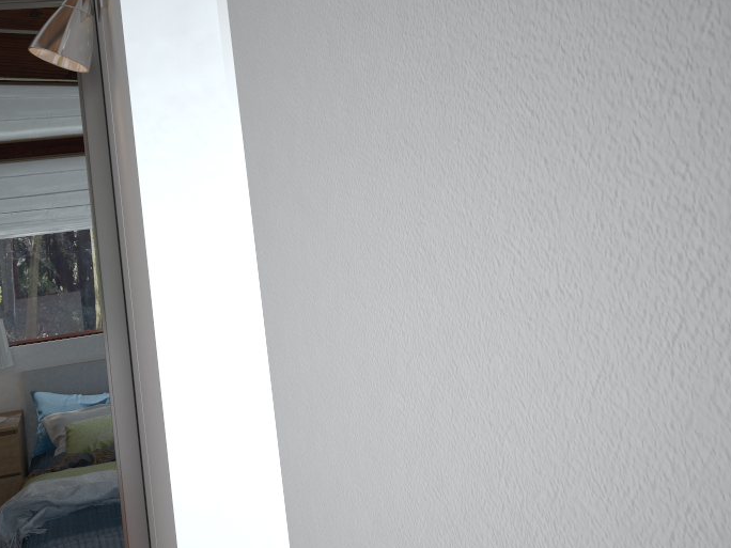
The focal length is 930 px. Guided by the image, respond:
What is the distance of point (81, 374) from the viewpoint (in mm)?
6016

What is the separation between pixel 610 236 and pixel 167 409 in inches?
53.0

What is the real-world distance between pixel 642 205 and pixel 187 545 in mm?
1416

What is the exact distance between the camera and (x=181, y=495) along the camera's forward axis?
1498 mm

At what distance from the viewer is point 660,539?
210 millimetres

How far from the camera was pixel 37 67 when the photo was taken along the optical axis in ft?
19.9

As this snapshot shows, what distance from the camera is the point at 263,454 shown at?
5.03 feet

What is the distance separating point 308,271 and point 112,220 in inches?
71.7

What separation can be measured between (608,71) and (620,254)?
40mm

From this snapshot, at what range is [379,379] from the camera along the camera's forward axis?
0.38m

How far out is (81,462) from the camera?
4.95 metres

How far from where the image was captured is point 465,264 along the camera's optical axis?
286 millimetres

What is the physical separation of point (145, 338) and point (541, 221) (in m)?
1.53

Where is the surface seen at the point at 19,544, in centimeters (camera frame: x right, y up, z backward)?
(-148, -115, -415)

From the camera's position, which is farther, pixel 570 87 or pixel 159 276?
pixel 159 276

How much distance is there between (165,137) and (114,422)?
3.26ft

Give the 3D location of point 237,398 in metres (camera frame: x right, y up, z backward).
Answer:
(-0.20, -0.20, -1.52)

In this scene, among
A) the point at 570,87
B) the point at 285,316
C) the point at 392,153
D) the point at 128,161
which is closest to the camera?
the point at 570,87

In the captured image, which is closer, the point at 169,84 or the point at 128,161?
the point at 169,84

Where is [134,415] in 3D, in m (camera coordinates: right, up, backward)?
(-0.54, -0.33, -2.23)

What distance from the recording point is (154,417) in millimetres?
1694

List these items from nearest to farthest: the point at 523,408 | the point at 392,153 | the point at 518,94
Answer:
the point at 518,94 < the point at 523,408 < the point at 392,153

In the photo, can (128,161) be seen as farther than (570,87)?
Yes
